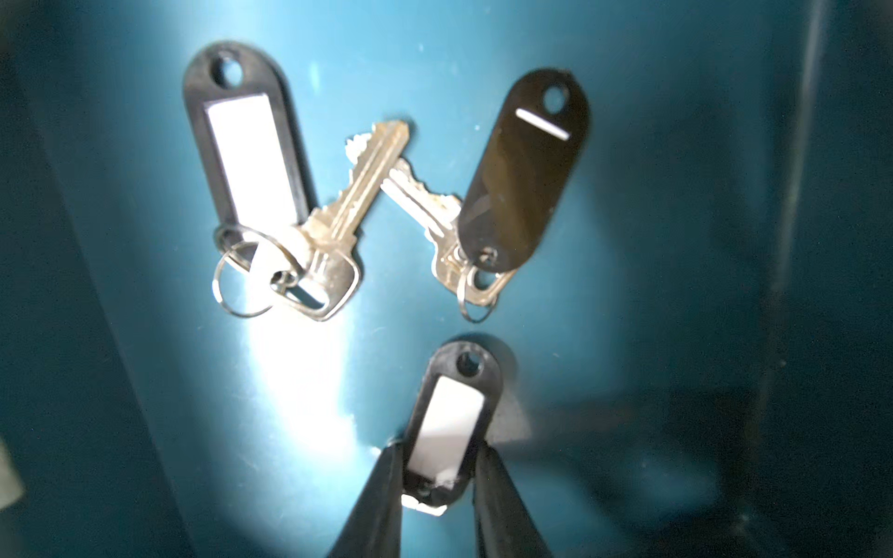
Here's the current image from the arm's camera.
[request] Shift needed to aim at the key at (321,241), excluding any forward motion? Roughly is fine. Answer in a sentence.
[reply] Move 30 millimeters left and 61 millimeters up to align with the key at (321,241).
[request] how far ahead of the gripper tips is the key at (321,241) along its axis
Roughly is fine. Tell me briefly.
[reply] 12 millimeters more.
